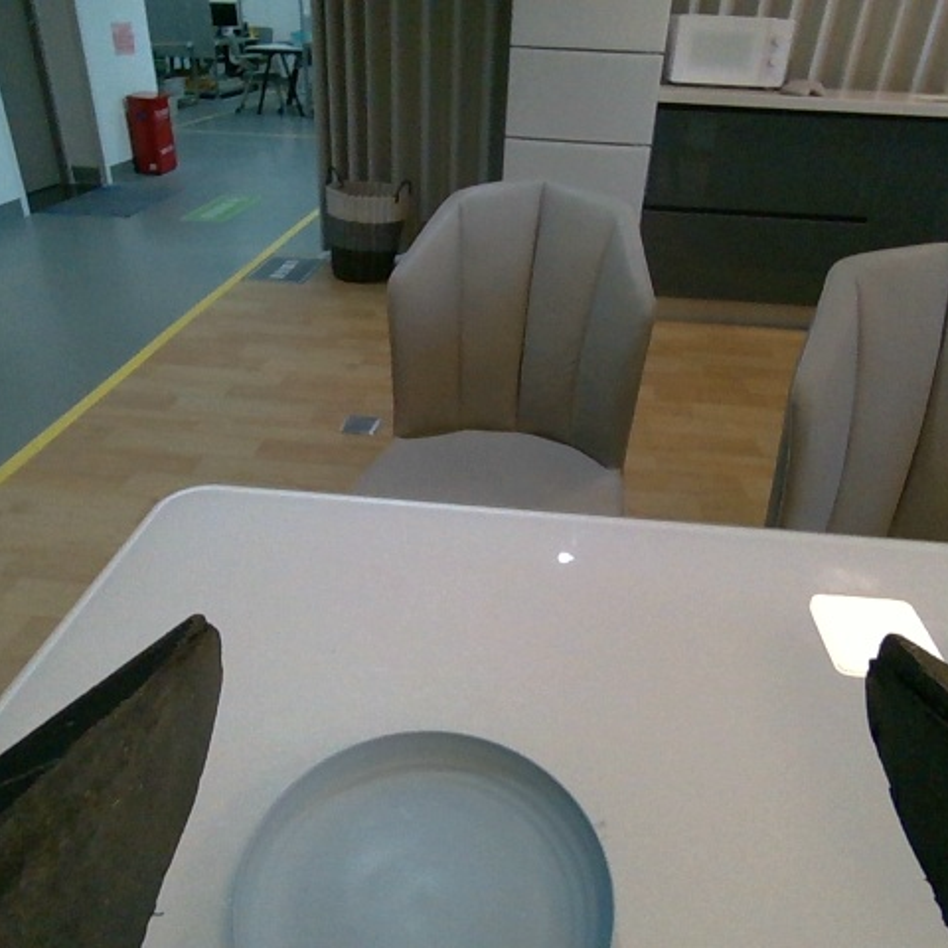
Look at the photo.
Tell me how much farther the gripper must advance to line up with the plate at pixel 423,838.
(a) 77 cm
(b) 146 cm
(c) 41 cm
(d) 22 cm
(d)
If the end effector should aim straight at the plate at pixel 423,838, what in-plane move is needed?
(a) 3 cm left and 34 cm down
(b) 3 cm right and 34 cm down
(c) 3 cm left and 34 cm up
(d) 3 cm right and 34 cm up
(a)
